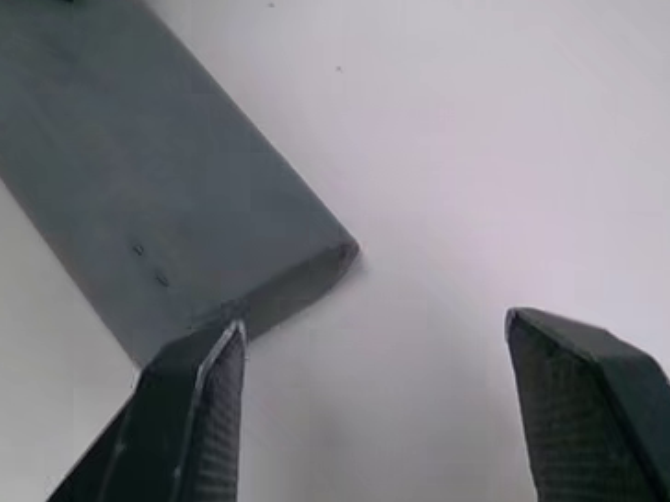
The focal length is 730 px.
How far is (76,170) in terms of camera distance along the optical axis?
169 millimetres

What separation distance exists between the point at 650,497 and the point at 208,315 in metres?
0.108

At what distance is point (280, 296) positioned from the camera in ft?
0.575

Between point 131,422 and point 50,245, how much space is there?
12.0 centimetres

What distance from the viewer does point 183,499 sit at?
0.205ft

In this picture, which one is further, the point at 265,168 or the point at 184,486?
the point at 265,168

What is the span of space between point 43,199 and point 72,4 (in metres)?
0.057

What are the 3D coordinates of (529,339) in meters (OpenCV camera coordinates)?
(0.025, 0.012, 0.096)

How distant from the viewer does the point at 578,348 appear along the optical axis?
80mm

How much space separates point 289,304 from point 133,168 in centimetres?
5.0

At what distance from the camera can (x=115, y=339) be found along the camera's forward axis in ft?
0.570

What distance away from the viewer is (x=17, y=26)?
7.23 inches

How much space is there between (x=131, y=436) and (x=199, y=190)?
0.111 meters

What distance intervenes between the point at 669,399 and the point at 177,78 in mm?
154

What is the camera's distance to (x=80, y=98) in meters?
0.177

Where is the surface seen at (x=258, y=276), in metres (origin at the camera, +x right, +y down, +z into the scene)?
(-0.017, 0.006, 0.164)

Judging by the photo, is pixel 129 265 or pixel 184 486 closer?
pixel 184 486

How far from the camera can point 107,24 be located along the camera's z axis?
0.633ft

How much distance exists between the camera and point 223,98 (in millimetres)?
194

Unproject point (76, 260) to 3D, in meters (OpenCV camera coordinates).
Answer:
(-0.061, 0.002, 0.168)
